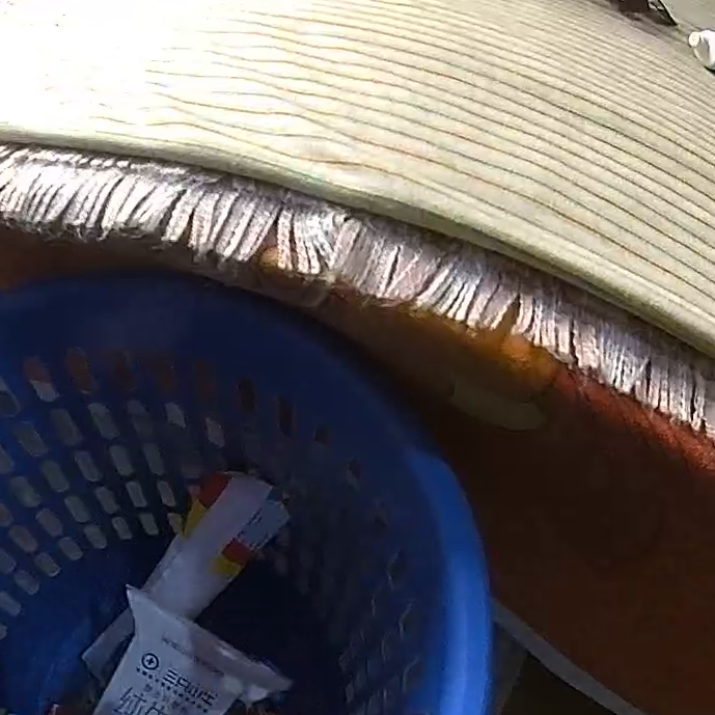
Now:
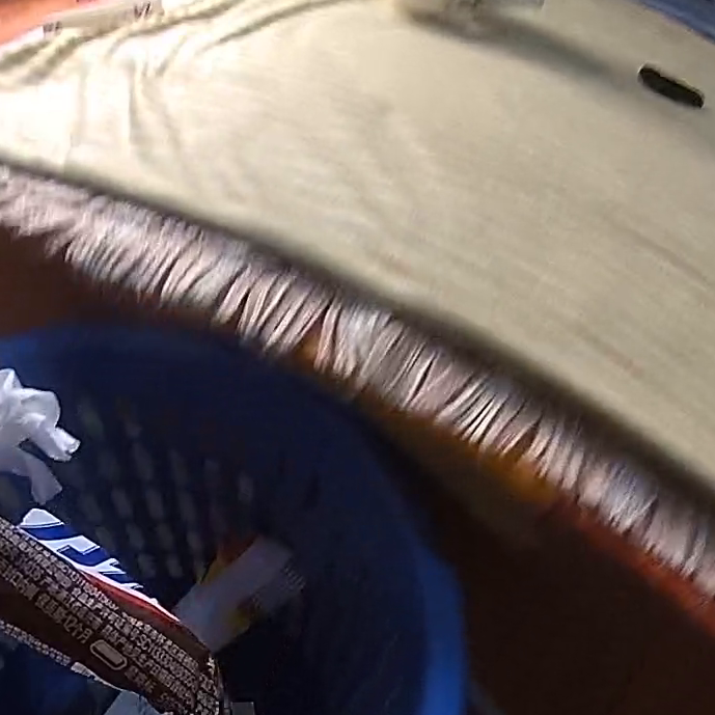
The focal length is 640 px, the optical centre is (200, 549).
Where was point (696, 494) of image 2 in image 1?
[688, 346]
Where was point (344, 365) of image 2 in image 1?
[308, 267]
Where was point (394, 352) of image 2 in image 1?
[358, 246]
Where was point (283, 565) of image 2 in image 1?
[264, 499]
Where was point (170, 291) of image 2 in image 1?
[111, 222]
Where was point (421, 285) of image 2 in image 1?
[372, 179]
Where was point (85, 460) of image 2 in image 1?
[41, 427]
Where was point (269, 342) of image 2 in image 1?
[225, 257]
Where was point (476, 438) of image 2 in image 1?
[461, 318]
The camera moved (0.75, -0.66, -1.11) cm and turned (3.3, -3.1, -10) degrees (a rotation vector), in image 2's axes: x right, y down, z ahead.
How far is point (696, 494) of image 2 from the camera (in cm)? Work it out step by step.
Same point in image 1: (688, 346)
Lens distortion: too large to triangulate
Estimated depth ≈ 12.1 cm
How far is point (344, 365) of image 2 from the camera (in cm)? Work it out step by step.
Same point in image 1: (308, 267)
Lens distortion: too large to triangulate
Estimated depth ≈ 15.0 cm
